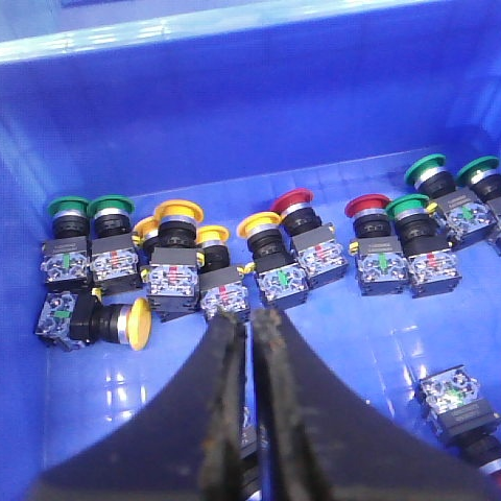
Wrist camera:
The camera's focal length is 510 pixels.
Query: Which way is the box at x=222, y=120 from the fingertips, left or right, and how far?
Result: 14 mm to the left
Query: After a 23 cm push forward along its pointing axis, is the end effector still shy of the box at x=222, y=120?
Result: yes
